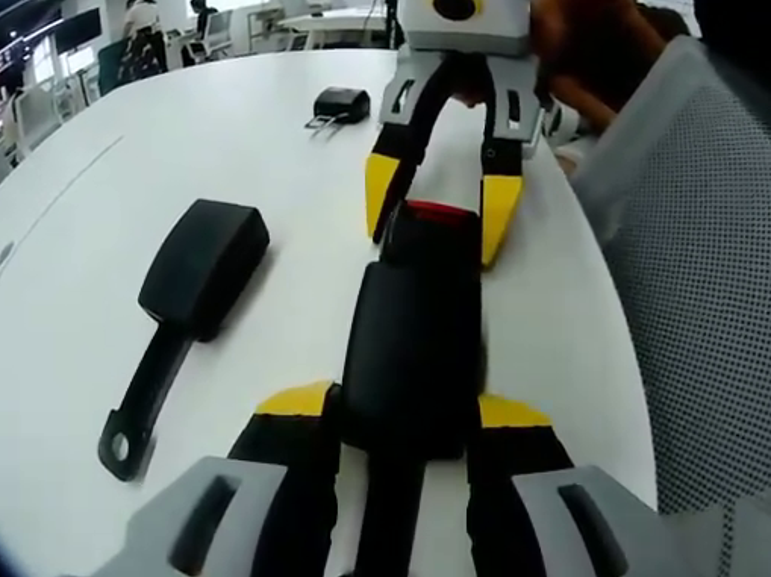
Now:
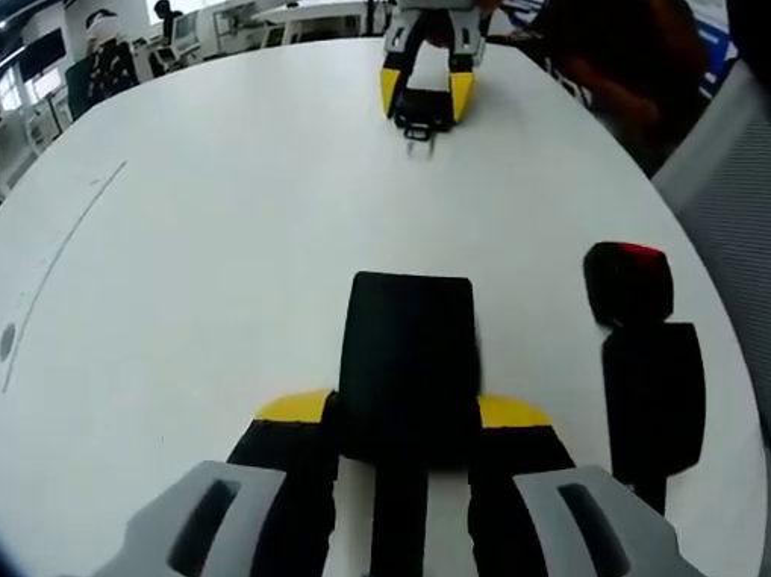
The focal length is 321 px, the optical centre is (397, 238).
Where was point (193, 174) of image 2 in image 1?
[162, 143]
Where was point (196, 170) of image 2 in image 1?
[166, 140]
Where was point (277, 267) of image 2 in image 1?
[181, 203]
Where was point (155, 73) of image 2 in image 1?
[185, 64]
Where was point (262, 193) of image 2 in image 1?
[199, 156]
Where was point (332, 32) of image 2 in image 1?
[354, 43]
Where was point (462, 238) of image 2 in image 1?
[317, 194]
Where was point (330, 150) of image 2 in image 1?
[261, 130]
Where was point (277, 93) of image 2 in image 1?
[252, 87]
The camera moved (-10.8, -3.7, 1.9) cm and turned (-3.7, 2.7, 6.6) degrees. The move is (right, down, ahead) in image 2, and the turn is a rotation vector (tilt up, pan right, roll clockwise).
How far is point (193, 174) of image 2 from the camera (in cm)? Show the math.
Same point in image 1: (162, 143)
Lens distortion: too large to triangulate
Estimated depth ≈ 24.5 cm
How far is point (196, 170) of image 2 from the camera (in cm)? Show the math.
Same point in image 1: (166, 140)
Lens distortion: too large to triangulate
Estimated depth ≈ 24.9 cm
